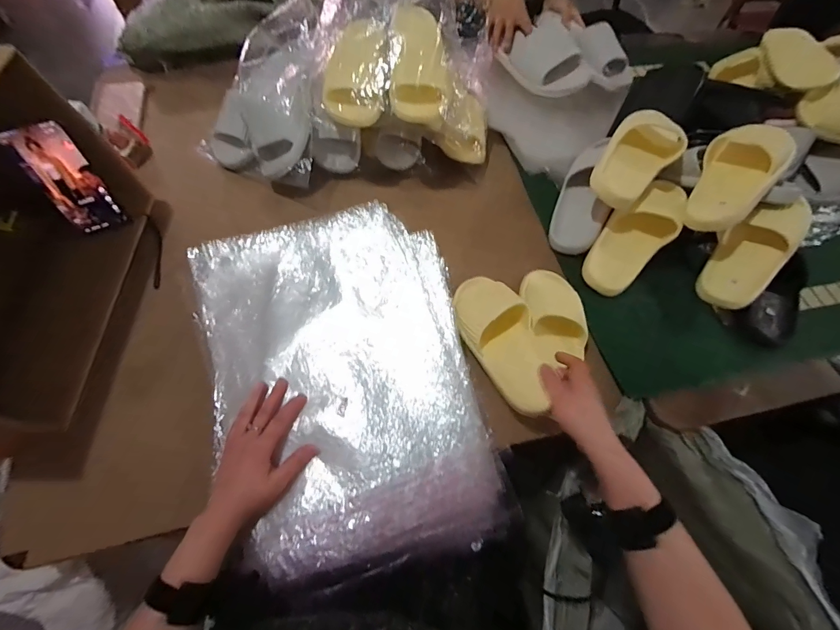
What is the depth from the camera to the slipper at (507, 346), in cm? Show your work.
Opposite edges: (480, 277), (519, 413)
Physical size across the line of sight ≈ 21.3 cm
Size in pixels = sqrt((519 - 480)^2 + (413 - 277)^2) = 141 px
Focal length ≈ 360 px
Depth = focal length * physical size / size in pixels = 360 * 21.3 / 141 = 54.4 cm
